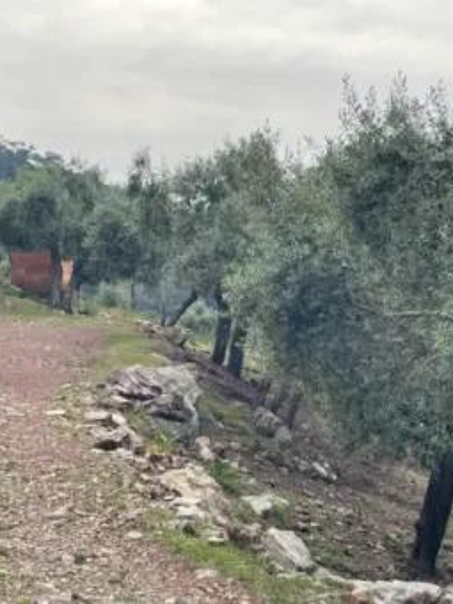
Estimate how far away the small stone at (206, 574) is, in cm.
1127.3
